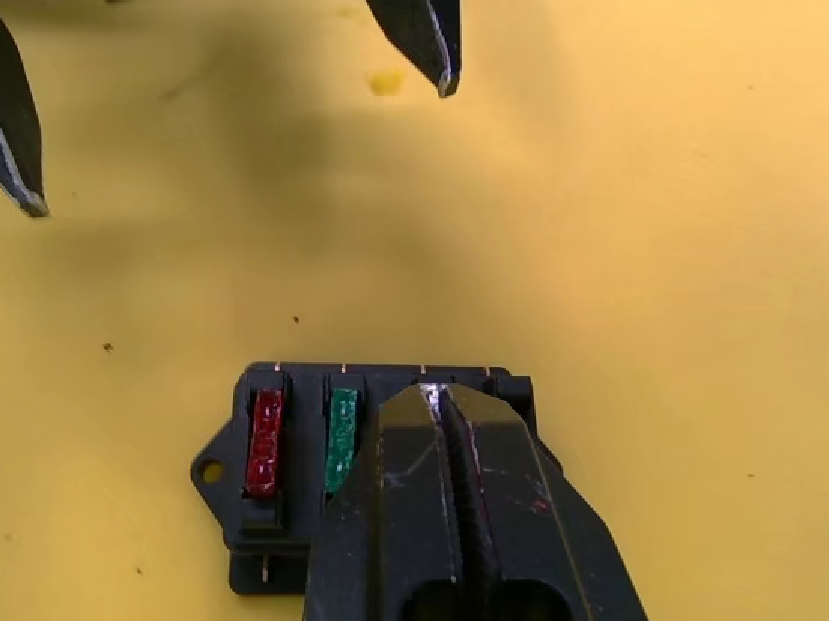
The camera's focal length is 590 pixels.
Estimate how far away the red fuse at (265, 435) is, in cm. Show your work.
Real size ≈ 2.5 cm
Endpoints: (260, 498), (269, 390)
Apparent size = √((269 − 260)² + (498 − 390)²) = 108 px
Depth = focal length × real size / apparent size = 590 × 2.5 / 108 = 13.7 cm
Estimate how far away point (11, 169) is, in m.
0.109
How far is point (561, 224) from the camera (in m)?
0.182
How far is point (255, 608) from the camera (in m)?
0.133
